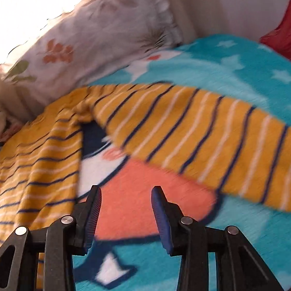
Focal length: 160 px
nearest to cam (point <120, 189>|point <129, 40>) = point <120, 189>
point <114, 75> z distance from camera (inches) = 14
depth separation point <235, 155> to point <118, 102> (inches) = 4
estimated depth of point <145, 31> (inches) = 12
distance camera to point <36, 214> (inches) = 6
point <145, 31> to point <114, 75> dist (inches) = 5
